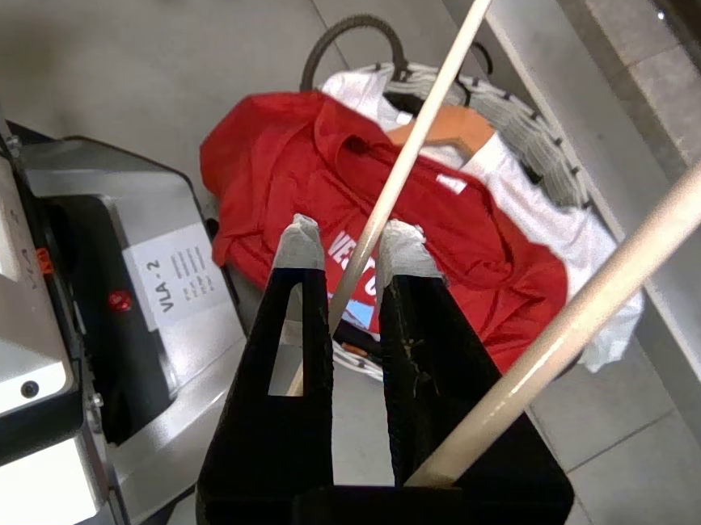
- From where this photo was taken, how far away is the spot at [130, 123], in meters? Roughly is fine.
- Depth: 0.86 meters.
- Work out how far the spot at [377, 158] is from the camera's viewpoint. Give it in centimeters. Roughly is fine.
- Maybe 54 centimeters.
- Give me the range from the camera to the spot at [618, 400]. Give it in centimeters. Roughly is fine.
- I'd say 90 centimeters.
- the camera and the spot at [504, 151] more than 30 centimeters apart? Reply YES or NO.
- YES.
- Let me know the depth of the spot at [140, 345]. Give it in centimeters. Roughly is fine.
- Roughly 56 centimeters from the viewpoint.
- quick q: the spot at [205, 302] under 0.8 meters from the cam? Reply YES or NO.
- YES.
